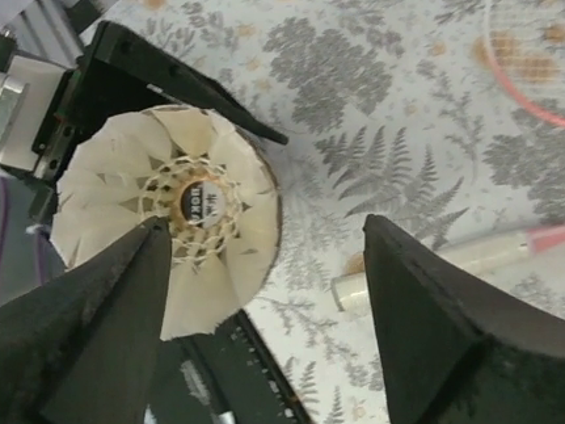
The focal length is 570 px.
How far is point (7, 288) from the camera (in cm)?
65.0
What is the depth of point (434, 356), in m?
0.086
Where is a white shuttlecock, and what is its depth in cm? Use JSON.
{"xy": [168, 163], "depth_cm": 17.7}
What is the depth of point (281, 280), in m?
0.537
